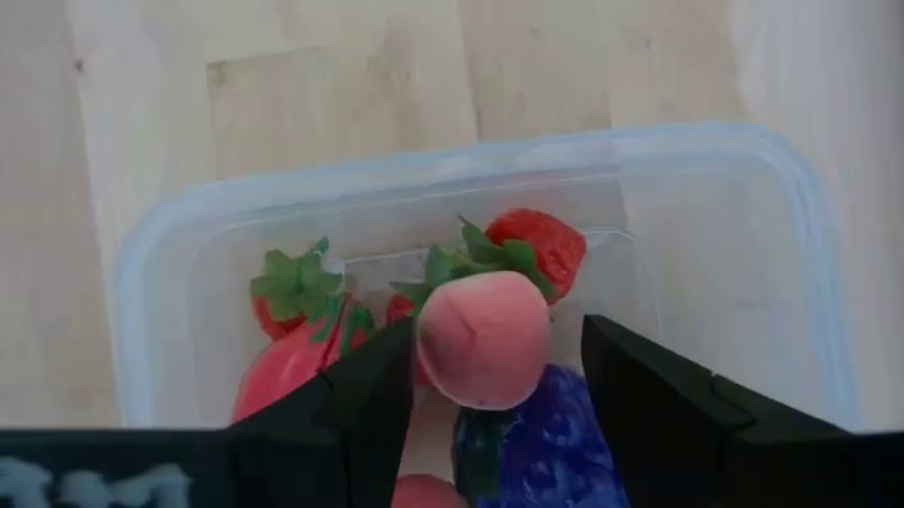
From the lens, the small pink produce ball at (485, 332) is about 4 inches away.
